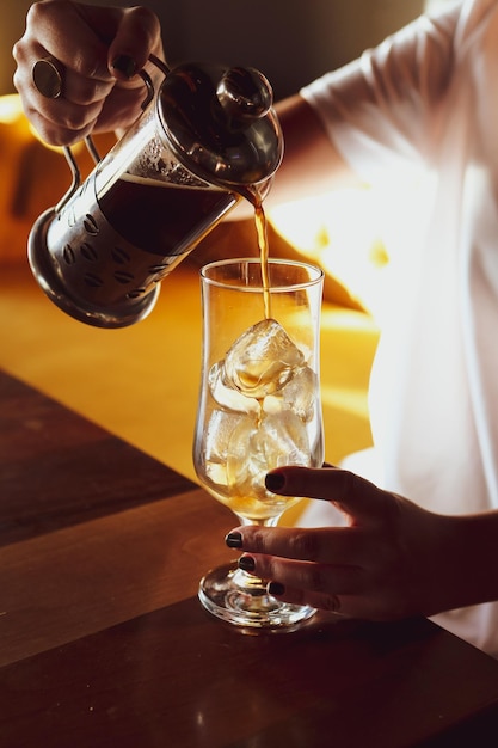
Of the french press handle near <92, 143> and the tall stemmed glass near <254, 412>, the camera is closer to the tall stemmed glass.
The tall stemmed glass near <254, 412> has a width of 6.0 centimeters.
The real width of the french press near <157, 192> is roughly 8.0 centimeters.
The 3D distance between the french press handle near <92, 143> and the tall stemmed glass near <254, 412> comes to 24.4 centimeters.
